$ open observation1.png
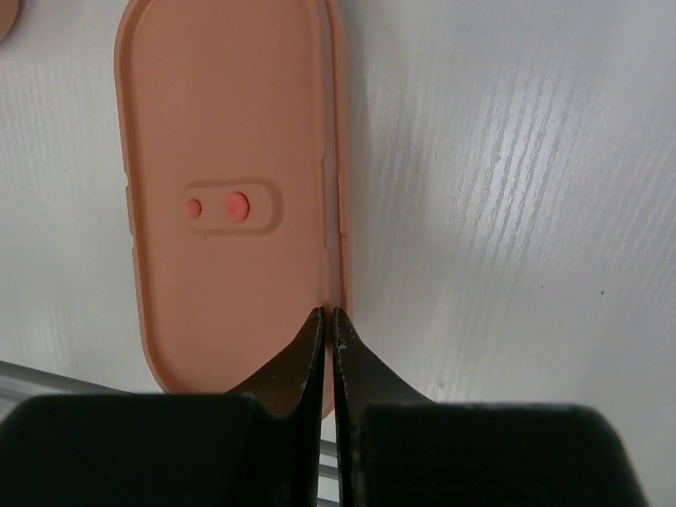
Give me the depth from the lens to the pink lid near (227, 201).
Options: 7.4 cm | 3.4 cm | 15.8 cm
15.8 cm
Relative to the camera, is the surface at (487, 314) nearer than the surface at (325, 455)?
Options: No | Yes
No
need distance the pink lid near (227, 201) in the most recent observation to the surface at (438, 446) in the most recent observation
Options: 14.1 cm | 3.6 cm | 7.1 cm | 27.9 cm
14.1 cm
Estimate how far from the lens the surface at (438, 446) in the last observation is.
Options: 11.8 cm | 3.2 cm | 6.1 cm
3.2 cm
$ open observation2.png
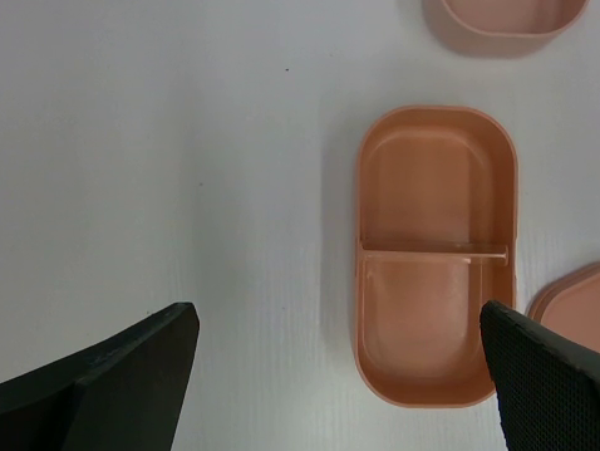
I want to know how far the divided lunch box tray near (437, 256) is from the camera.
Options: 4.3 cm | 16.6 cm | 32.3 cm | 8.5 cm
32.3 cm
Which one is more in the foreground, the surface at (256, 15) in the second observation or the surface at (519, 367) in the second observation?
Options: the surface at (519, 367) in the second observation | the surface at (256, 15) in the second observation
the surface at (519, 367) in the second observation
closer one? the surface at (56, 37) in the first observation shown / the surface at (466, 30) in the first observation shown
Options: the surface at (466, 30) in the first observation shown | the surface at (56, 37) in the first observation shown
the surface at (466, 30) in the first observation shown
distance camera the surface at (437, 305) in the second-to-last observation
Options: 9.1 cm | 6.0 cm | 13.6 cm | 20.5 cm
20.5 cm
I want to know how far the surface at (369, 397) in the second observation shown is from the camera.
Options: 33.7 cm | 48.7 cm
33.7 cm
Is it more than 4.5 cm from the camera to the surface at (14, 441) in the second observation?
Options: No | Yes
Yes
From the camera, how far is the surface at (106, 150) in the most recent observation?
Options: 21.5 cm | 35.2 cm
35.2 cm
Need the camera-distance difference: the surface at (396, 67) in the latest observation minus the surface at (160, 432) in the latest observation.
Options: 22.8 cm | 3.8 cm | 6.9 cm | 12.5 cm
22.8 cm
